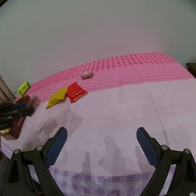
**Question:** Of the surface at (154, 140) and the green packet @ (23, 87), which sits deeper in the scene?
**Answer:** The green packet @ (23, 87) is deeper.

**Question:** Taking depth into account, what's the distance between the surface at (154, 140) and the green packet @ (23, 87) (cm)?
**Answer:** About 82.4 cm apart.

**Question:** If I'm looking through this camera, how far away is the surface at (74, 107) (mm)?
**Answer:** Roughly 274 mm from the viewpoint.

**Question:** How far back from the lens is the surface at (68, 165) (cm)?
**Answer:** It's about 14.9 cm away.

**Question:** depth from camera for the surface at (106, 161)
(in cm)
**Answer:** It's 13.9 cm away.

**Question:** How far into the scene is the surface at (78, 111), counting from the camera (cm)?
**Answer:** Somewhere near 25.7 cm.

